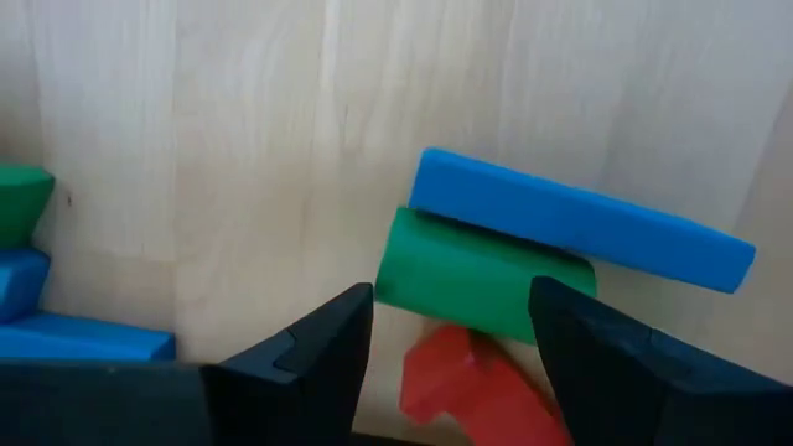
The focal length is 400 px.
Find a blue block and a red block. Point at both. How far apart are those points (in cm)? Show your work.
Blue block: pixel (549, 212), depth ~ 10.7 cm
Red block: pixel (464, 382), depth ~ 13.4 cm
Offset in the image plane ~ 5.9 cm
Depth offset = 13.4 - 10.7 = 2.7 cm
Total distance = sqrt(offset in the image plane**2 + depth offset**2) = sqrt(5.9**2 + 2.7**2) = 6.5 cm
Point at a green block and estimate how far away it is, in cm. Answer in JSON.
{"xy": [26, 181], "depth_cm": 13.6}
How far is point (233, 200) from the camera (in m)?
0.144
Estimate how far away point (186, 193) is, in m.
0.144
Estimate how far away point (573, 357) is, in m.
0.082
